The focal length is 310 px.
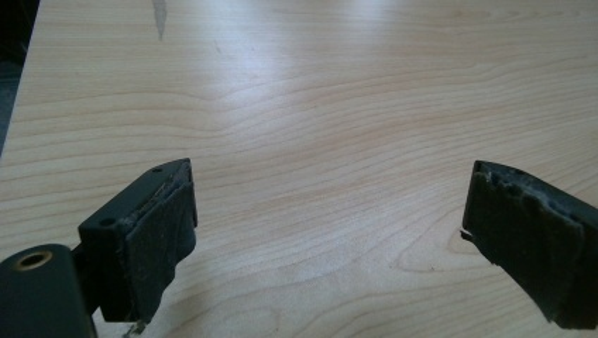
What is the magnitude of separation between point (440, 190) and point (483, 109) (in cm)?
9.5

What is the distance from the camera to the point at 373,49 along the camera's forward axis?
0.780 feet

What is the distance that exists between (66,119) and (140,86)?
39mm

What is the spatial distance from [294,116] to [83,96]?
0.109m

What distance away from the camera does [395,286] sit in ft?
0.395

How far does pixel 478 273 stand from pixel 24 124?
0.212m

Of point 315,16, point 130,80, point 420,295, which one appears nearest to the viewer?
point 420,295

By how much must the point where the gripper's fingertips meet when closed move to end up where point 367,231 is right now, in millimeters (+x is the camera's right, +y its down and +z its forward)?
(20, 20, 20)

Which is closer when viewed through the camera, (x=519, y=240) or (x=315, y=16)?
(x=519, y=240)

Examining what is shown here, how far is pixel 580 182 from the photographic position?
7.06 inches

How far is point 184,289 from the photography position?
107 mm

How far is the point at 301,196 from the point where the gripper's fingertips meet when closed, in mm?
27

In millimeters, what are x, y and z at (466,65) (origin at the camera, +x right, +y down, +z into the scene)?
(137, -85, 249)

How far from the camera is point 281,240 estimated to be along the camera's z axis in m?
0.124

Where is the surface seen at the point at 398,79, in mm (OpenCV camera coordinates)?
(70, -64, 216)

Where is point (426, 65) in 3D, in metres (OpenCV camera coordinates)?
(0.099, -0.081, 0.237)

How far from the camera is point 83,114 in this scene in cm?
14.8

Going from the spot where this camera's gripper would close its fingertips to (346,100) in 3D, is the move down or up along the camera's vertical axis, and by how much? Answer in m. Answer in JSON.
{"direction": "up", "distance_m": 0.050}

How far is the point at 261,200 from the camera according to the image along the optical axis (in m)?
0.134

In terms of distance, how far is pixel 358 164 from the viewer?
0.158 m

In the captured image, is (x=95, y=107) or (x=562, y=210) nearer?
(x=562, y=210)

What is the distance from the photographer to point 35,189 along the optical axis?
12.0cm

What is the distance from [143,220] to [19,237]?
0.257 feet

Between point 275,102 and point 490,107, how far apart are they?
15.2cm

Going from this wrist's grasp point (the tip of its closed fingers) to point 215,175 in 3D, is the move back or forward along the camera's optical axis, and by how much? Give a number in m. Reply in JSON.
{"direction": "forward", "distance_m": 0.025}

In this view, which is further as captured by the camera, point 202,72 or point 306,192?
point 202,72

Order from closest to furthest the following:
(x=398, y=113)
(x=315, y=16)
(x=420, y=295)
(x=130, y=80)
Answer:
(x=420, y=295) → (x=130, y=80) → (x=398, y=113) → (x=315, y=16)
